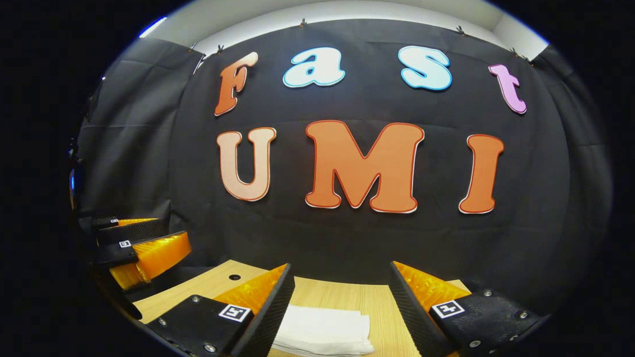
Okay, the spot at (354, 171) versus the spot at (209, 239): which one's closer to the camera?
the spot at (354, 171)
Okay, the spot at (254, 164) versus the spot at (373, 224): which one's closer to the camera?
the spot at (373, 224)
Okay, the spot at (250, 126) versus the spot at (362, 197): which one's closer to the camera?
the spot at (362, 197)
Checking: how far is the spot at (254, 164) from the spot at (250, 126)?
0.175 meters
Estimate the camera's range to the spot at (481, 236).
0.439 meters
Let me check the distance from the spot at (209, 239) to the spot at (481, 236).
1.190 meters
